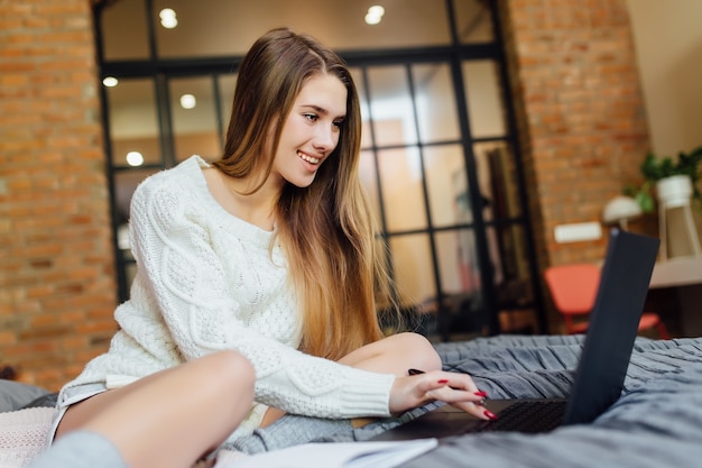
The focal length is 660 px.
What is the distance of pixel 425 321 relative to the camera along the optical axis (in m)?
4.29

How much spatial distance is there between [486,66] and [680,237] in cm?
174

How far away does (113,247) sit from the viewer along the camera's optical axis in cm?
396

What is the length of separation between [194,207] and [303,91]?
1.18ft

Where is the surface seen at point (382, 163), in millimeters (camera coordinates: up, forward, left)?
(481, 4465, -218)

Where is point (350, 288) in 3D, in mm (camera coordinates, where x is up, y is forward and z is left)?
(-135, 1607, 1)

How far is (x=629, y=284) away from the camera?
83 centimetres

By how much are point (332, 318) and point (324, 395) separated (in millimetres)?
445

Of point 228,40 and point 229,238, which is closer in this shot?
point 229,238

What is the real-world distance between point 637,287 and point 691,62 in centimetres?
383

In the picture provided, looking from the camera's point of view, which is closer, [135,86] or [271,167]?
[271,167]

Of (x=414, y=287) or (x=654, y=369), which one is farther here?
(x=414, y=287)

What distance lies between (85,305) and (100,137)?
3.23 ft

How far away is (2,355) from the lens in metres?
3.56

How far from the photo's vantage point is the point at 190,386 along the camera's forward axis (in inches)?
33.6

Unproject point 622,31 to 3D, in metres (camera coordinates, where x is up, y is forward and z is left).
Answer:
(1.42, 4.61, -1.91)

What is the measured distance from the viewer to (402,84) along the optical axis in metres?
4.58

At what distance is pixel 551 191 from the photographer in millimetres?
4371

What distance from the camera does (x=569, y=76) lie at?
449 centimetres

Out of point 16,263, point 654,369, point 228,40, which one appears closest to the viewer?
point 654,369

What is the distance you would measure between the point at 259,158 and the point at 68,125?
2.77 metres

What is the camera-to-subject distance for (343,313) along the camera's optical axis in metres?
1.58

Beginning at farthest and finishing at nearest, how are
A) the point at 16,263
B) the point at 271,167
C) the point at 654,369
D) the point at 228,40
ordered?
the point at 228,40, the point at 16,263, the point at 271,167, the point at 654,369
